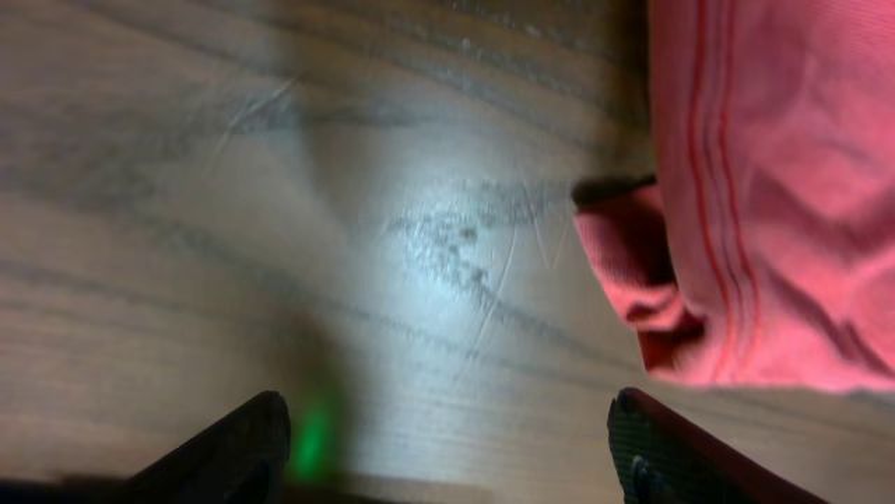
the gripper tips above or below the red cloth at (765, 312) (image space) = Below.
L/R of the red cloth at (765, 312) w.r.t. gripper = Right.
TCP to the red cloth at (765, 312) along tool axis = 13 mm.
